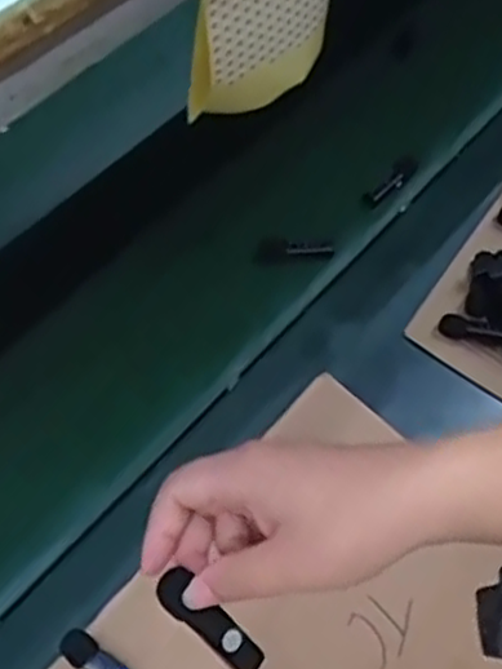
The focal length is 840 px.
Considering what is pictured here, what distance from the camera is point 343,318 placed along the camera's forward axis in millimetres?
707

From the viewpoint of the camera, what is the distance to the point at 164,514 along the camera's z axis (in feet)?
1.292

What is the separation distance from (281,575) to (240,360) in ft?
1.158

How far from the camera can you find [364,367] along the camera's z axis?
0.700 m

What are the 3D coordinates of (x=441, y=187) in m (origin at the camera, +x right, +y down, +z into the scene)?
(0.184, -0.141, 0.800)

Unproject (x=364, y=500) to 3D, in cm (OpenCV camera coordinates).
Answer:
(4.8, 6.9, 36.0)

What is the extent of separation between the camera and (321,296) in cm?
71.4

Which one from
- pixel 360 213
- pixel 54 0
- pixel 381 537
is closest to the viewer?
pixel 54 0

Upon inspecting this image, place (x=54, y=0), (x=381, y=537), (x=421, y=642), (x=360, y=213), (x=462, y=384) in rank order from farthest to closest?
(x=360, y=213) → (x=462, y=384) → (x=421, y=642) → (x=381, y=537) → (x=54, y=0)

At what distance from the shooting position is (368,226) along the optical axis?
77.7 centimetres

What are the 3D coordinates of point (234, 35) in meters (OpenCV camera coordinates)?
(-0.007, -0.130, 0.358)

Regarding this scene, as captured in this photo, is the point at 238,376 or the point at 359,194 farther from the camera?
the point at 359,194

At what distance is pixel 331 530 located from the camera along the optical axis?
0.361 m

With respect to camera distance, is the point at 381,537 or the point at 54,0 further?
the point at 381,537

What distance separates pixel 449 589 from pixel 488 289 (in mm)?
262

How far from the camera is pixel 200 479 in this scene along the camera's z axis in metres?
0.382

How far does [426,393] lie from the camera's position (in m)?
0.691

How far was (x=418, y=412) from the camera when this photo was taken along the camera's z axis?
68.5 cm

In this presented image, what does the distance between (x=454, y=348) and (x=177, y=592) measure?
38.5 centimetres

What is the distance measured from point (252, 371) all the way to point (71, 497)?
0.711 feet

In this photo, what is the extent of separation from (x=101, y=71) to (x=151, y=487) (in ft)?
1.208

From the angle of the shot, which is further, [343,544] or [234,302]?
[234,302]
